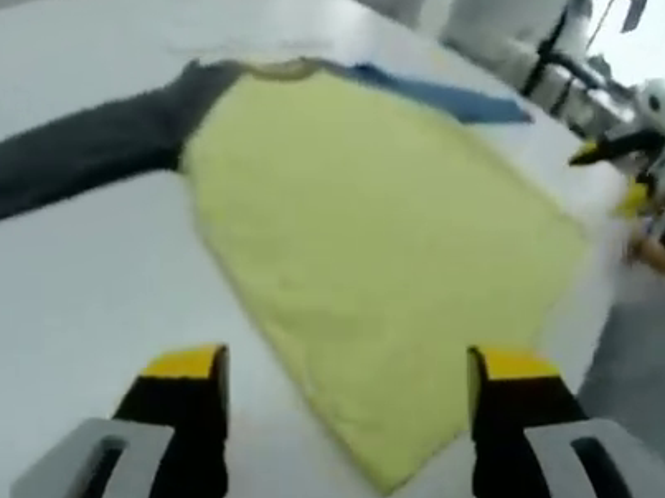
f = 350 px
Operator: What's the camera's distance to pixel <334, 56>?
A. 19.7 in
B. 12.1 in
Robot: A. 19.7 in
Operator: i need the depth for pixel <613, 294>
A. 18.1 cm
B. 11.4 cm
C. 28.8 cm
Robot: C. 28.8 cm
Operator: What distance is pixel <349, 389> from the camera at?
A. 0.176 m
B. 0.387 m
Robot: A. 0.176 m
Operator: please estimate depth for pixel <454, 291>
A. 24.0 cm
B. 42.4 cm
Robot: A. 24.0 cm
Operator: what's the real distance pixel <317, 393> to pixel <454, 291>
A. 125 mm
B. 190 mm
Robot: A. 125 mm
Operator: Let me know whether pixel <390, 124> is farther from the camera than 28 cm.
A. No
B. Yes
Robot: B. Yes
